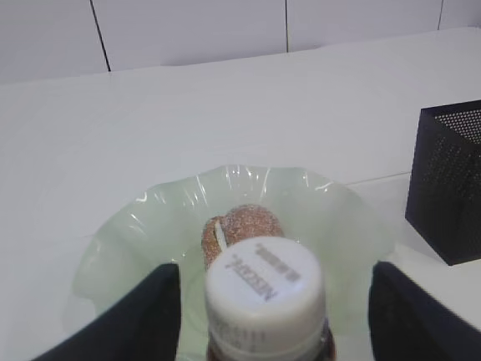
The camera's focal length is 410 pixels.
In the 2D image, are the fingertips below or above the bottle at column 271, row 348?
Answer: Above
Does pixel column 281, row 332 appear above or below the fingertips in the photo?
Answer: Below
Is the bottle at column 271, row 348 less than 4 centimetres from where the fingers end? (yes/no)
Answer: Yes
